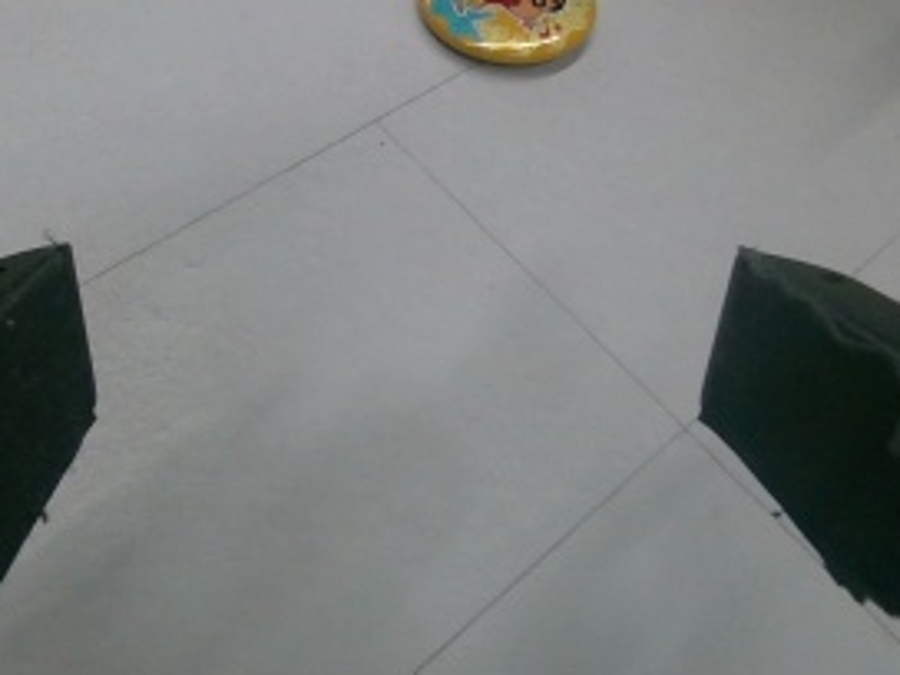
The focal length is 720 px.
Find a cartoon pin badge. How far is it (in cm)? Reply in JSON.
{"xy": [504, 1], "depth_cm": 17.5}
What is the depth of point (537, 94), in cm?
17.0
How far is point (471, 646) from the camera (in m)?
0.116
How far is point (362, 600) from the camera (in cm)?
11.8
